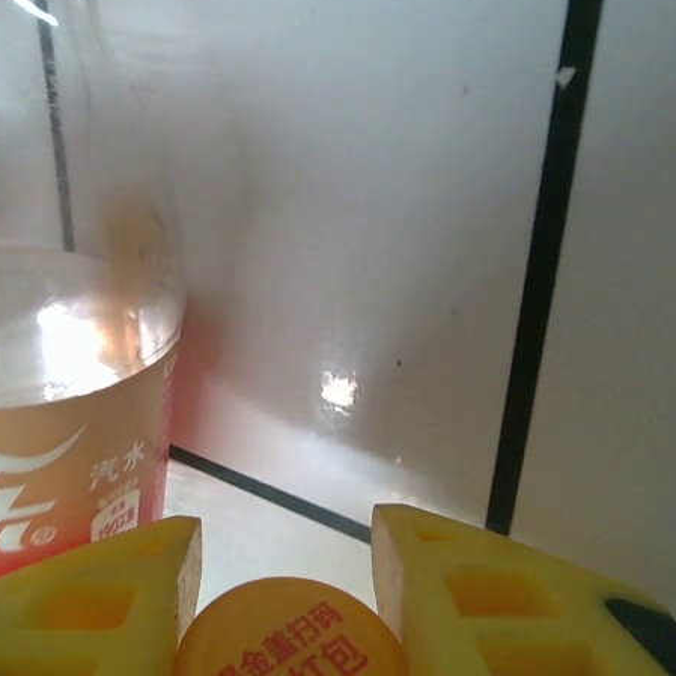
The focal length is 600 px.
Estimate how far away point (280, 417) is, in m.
0.113
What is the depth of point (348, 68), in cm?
8.7
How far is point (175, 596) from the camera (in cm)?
6.9
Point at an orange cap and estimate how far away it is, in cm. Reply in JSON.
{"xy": [286, 639], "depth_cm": 6.8}
